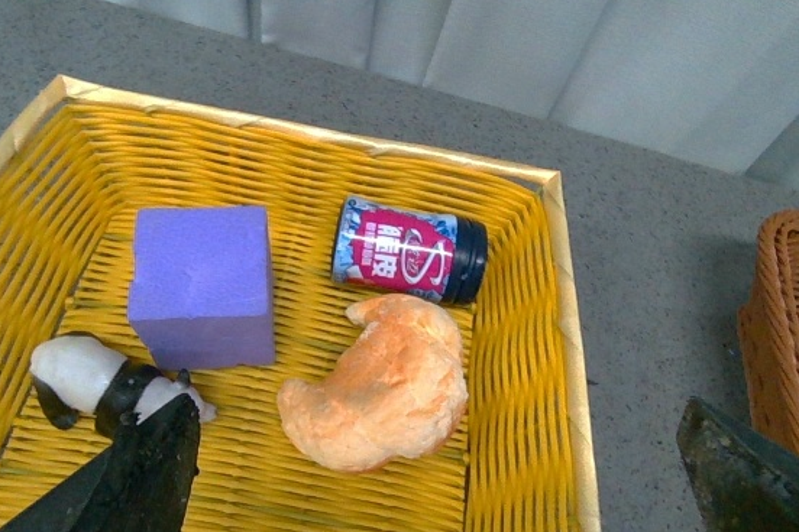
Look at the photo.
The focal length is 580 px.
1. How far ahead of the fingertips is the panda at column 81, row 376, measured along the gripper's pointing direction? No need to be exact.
approximately 12 cm
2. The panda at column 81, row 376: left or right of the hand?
left
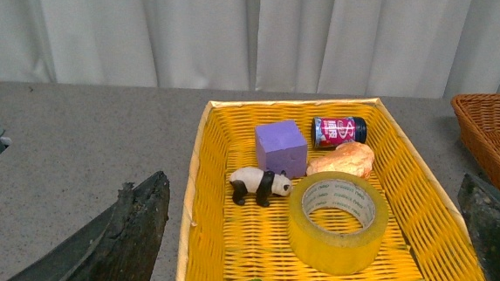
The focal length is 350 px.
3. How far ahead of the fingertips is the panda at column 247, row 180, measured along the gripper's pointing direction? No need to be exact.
approximately 26 cm
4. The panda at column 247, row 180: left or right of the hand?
left
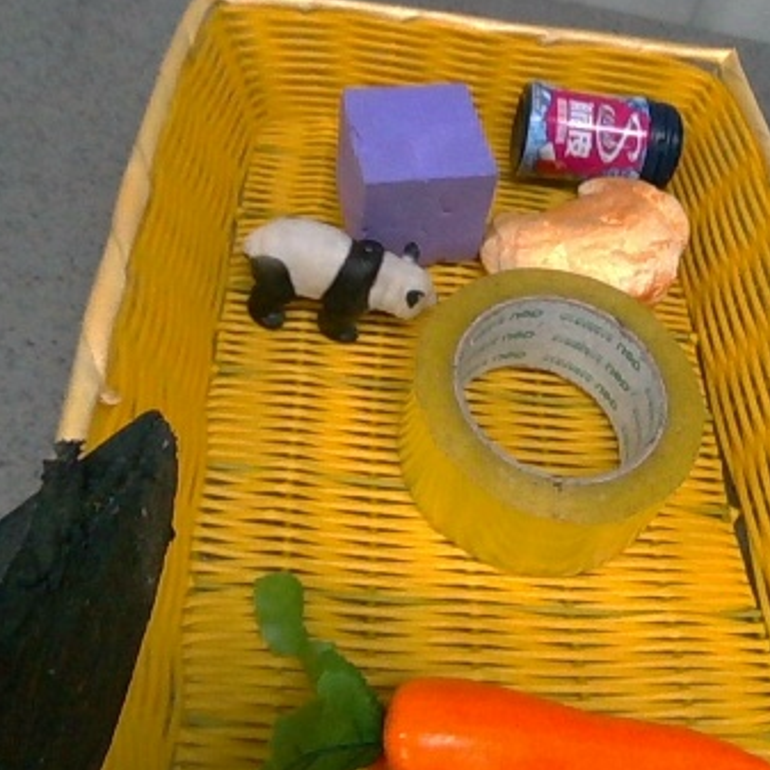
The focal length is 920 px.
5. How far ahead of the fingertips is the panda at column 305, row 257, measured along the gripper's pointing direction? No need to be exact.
approximately 24 cm
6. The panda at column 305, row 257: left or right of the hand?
left
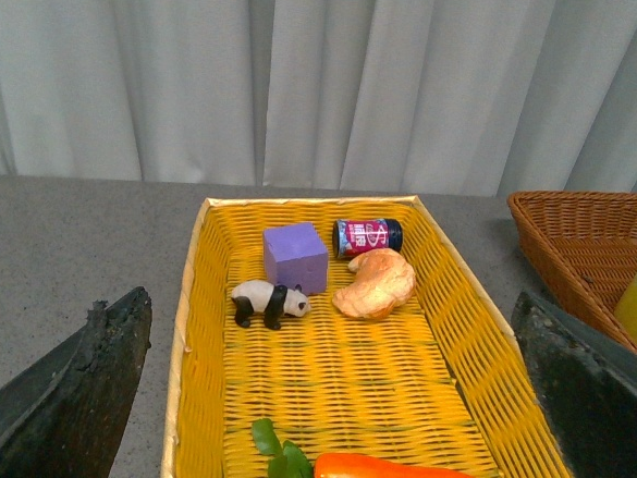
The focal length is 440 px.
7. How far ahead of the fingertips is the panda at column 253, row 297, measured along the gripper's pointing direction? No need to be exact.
approximately 26 cm
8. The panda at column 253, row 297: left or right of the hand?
left
